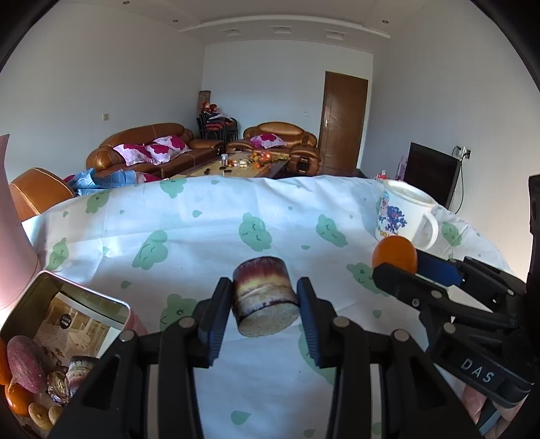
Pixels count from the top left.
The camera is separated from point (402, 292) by 3.9 inches.
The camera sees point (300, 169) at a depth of 119.6 inches.
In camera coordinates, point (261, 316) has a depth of 3.9 inches.
